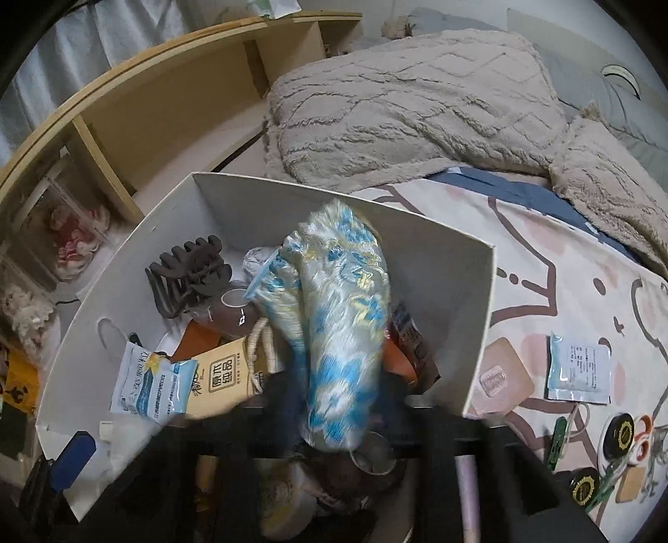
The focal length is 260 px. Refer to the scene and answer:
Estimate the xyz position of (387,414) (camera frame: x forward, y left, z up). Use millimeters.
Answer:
(74, -16, -40)

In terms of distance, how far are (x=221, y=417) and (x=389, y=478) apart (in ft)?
0.31

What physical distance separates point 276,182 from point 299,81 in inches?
13.07

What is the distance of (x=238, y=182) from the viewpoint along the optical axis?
0.19 m

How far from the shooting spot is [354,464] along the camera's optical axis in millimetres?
111

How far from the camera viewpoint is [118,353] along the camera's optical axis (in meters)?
0.18

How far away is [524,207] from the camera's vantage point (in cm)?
26.6

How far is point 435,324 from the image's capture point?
17.9 centimetres

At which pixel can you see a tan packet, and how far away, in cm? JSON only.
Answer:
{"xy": [228, 378], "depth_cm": 13.8}

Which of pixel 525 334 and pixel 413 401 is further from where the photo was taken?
pixel 525 334

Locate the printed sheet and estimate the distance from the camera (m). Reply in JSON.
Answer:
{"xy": [543, 293], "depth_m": 0.219}

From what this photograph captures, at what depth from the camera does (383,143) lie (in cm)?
30.6

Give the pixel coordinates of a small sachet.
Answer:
[580,368]

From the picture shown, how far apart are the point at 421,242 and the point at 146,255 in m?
0.23

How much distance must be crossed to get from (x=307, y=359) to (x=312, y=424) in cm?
2.8

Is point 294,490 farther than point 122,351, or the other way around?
point 122,351

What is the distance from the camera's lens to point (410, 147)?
0.32 m

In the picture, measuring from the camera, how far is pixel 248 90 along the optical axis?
0.64 meters

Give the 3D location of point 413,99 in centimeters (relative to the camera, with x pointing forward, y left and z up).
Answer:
(30.7, -11.9, 29.0)

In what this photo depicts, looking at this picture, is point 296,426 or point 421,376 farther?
point 421,376
